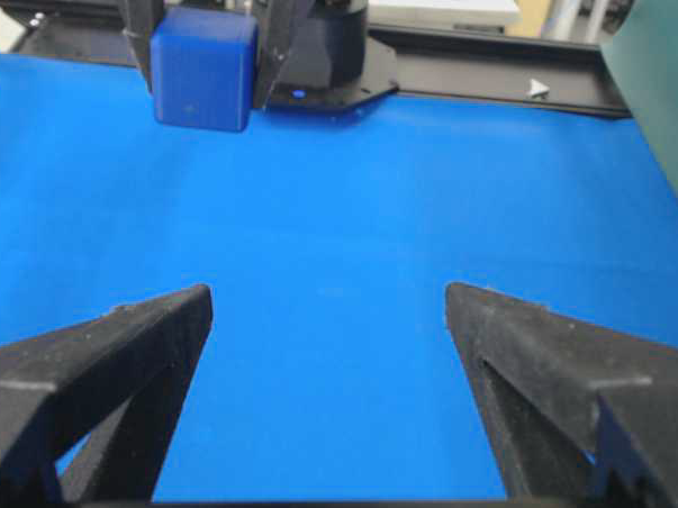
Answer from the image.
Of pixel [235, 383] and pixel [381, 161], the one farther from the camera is pixel [381, 161].
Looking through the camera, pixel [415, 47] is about 85cm away.
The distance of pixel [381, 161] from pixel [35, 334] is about 33cm.
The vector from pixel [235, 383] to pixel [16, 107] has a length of 39cm.
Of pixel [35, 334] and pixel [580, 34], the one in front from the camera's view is pixel [35, 334].
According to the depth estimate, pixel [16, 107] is 68cm from the camera.
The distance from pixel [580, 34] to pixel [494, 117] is 175cm.
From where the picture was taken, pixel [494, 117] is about 74cm away.
